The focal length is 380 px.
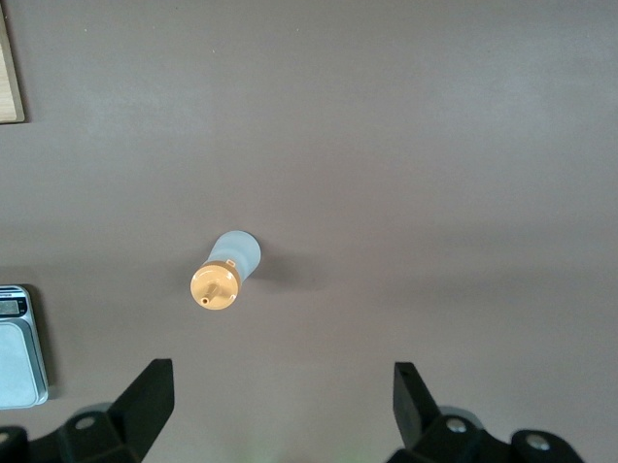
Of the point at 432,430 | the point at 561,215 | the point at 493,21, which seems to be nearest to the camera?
the point at 432,430

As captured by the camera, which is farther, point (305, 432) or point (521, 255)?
point (305, 432)

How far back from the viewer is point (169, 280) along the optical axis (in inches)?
22.97

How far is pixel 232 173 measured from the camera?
1.797 ft

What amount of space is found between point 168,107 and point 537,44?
1.693 feet

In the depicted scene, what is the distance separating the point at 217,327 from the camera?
59.9 centimetres

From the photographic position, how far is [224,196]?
55.5cm

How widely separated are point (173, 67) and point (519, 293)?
0.61 meters

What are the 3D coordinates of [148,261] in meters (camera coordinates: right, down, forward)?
(-0.248, 0.046, 0.578)

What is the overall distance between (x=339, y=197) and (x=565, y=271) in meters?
0.37

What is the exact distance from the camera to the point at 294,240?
0.57 meters

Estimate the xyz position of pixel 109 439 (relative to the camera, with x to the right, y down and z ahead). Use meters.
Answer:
(-0.052, 0.054, 0.097)

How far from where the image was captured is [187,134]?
53.7 cm

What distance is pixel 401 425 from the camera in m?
0.13

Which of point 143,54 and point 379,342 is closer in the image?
point 143,54

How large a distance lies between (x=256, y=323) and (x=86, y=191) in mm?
323

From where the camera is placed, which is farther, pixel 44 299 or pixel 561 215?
pixel 44 299

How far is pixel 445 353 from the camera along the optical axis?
0.60m

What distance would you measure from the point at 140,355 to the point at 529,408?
651 mm

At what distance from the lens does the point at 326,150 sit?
1.768ft

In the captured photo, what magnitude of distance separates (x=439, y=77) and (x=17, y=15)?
0.58 metres

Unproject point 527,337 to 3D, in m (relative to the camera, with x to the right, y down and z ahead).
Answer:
(0.349, 0.170, 0.594)

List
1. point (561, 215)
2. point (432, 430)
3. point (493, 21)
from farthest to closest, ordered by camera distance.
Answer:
point (561, 215)
point (493, 21)
point (432, 430)
